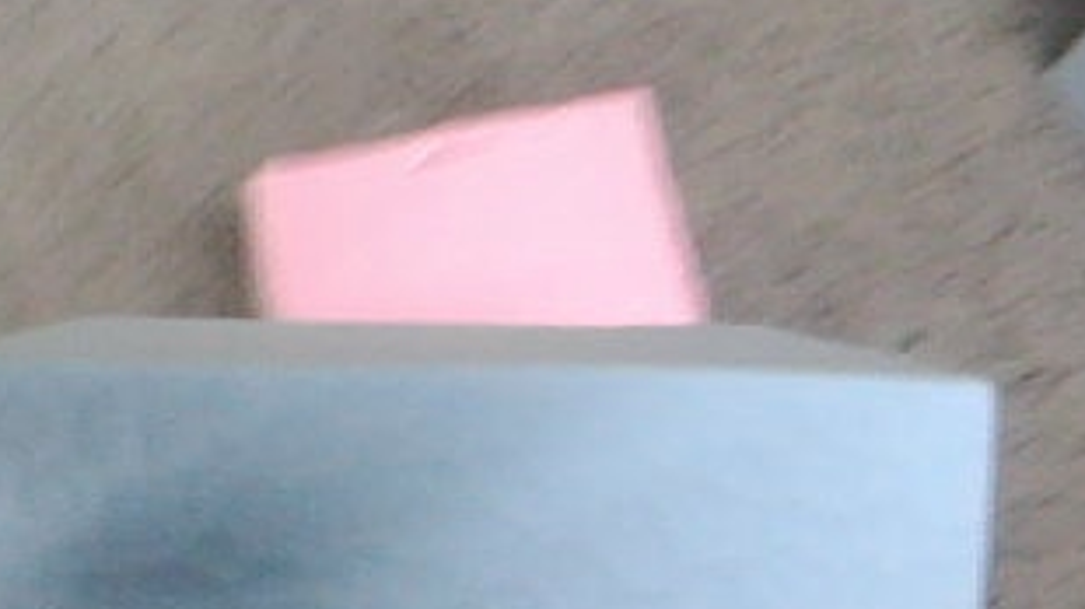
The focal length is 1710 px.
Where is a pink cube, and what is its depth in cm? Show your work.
Position in the image: (523, 218)
Edge pixels: (246, 208), (680, 208)
Size in pixels = 680 - 246 = 434 px
Actual size ≈ 6.6 cm
Depth = focal length * actual size / size in pixels = 1710 * 6.6 / 434 = 26.0 cm
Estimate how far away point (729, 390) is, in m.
0.091
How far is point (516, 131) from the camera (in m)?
0.262
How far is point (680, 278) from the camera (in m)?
0.257
